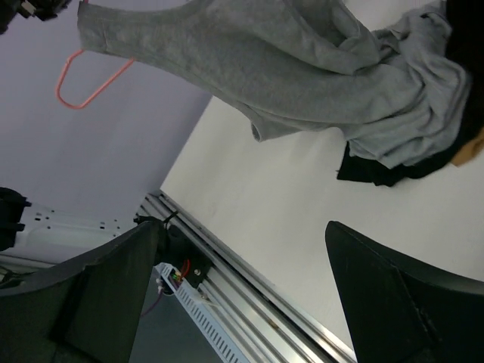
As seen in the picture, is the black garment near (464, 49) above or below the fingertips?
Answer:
In the picture, the black garment near (464, 49) is above the fingertips.
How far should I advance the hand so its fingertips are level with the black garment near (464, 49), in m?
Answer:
Close to 0.305m.
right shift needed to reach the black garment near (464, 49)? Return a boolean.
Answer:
True
